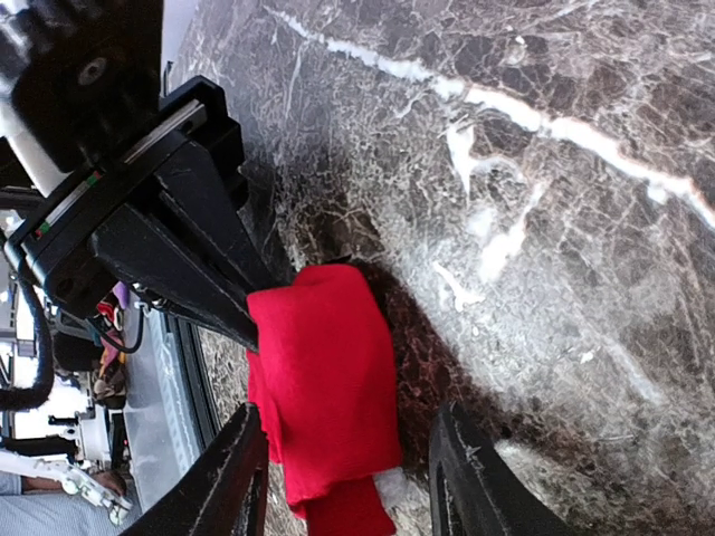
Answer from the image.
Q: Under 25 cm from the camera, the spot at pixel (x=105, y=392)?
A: No.
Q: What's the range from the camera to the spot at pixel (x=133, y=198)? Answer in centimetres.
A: 10.9 cm.
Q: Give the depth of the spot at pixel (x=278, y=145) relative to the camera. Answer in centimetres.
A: 17.1 cm.
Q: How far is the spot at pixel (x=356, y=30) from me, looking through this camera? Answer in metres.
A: 0.131 m.
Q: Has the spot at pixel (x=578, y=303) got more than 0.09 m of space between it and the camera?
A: No.
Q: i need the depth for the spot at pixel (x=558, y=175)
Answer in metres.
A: 0.074 m.
